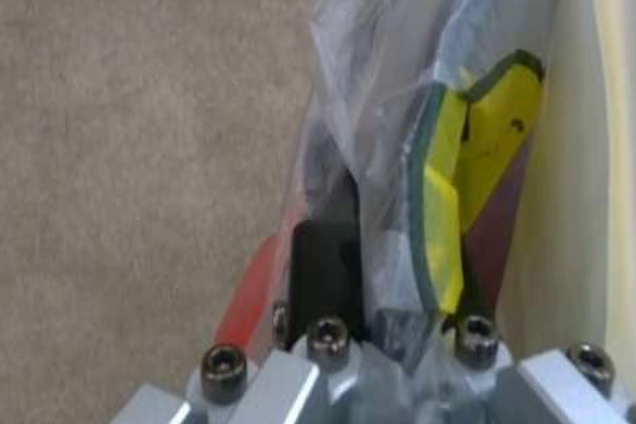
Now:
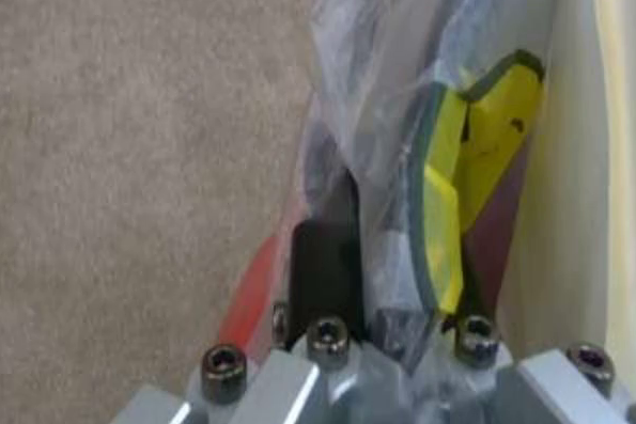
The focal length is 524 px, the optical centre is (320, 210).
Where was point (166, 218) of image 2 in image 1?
[189, 210]
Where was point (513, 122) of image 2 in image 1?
moved
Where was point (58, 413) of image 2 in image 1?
[102, 377]
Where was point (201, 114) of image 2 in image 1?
[217, 119]
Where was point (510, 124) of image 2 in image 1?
moved
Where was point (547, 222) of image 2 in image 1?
moved
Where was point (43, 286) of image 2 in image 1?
[85, 270]
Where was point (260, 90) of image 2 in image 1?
[269, 96]
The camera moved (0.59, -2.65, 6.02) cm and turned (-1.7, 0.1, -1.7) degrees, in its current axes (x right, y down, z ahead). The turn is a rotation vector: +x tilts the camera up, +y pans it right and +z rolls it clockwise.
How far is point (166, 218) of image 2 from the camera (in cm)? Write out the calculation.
In image 1: (189, 210)
Lens distortion: small
Corrected for the turn = (189, 210) rotated by (1.7, -0.1, 1.7) degrees = (188, 191)
Disparity in y = 191 - 218 = -27 px
Pixels from centre = 191 - 210 = -19 px
Depth = (focal length * move down - pixels from centre * move ahead) / disparity = (524 * (-2.65) - (-19) * 6.02) / (-27) = (-1388.6 - (-114.38)) / (-27) = -1274.22 / (-27) = 47.2 cm
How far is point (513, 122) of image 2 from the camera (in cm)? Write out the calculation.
In image 1: it moved, so can't triangulate
Estimated depth ~ 13.8 cm
